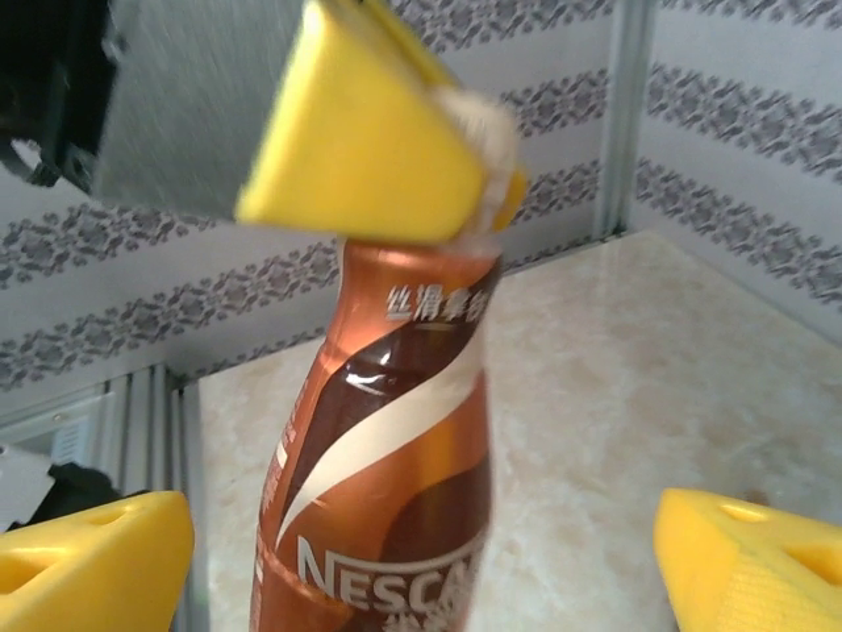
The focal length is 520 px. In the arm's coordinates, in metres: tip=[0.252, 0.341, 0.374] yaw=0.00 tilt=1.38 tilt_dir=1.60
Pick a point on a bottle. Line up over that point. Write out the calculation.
Bottle: pixel (375, 506)
Where the gripper would land: (438, 581)
Gap right in the image ≈ -0.011 m
Gap up in the image ≈ 0.008 m
Image right, in the arm's axes = (cos(yaw), sin(yaw)) = (cos(0.00), sin(0.00)) = (1.000, 0.000)
Image up, in the arm's axes = (-sin(yaw), cos(yaw)) = (0.000, 1.000)
Move = gap right × image right + gap up × image up = -0.011 × (1.000, 0.000) + 0.008 × (0.000, 1.000) = (-0.011, 0.008) m
Target = tip + move = (0.252, 0.341) + (-0.011, 0.008) = (0.241, 0.349) m
Length of the move = √((-0.011)² + 0.008²) = 0.014 m
Already lined up (within 0.02 m)? 0.014 < 0.02, so yes
